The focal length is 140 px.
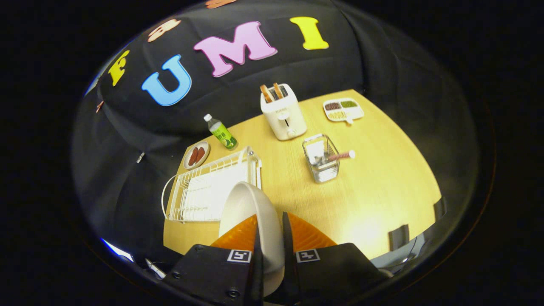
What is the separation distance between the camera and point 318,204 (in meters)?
0.331

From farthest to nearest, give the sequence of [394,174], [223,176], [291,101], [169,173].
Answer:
[169,173]
[223,176]
[291,101]
[394,174]

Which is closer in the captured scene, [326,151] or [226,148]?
[326,151]

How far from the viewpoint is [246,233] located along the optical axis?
0.095 m

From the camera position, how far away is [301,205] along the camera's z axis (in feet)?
1.139

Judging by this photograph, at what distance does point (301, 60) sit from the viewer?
1.781ft

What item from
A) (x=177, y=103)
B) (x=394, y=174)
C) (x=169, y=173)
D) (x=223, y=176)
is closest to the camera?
(x=394, y=174)

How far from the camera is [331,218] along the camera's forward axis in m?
0.293

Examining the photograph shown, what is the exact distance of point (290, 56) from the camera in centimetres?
51.9

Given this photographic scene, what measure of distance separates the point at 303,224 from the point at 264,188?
1.059ft

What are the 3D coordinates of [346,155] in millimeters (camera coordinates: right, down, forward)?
(146, -7, 261)

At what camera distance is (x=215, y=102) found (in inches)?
26.54

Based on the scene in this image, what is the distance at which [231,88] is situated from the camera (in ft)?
2.059

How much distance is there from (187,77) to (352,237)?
99.4cm

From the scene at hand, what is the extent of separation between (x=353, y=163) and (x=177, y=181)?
0.690 metres

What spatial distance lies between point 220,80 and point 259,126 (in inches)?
14.16

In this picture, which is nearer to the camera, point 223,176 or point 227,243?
point 227,243

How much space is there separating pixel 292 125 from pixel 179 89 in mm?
672

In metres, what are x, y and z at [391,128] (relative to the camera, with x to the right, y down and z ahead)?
(0.426, -0.125, 0.369)

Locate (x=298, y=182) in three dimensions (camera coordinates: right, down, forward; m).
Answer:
(0.068, 0.081, 0.393)

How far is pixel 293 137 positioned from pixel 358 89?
2.324 ft

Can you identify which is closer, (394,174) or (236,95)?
(394,174)

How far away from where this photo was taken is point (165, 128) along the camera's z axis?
722 millimetres
